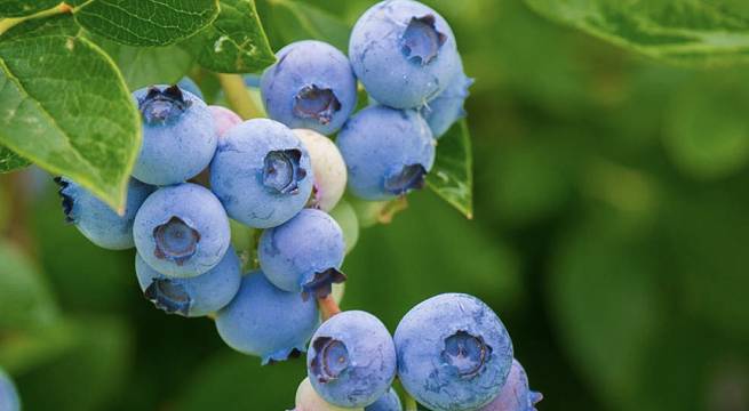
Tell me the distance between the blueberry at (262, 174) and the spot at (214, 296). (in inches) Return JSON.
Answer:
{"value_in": 0.8}
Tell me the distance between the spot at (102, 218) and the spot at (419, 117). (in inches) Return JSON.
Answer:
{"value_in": 2.1}
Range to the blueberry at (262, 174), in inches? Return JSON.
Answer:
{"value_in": 9.0}
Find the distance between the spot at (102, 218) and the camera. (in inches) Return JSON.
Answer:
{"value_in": 9.0}
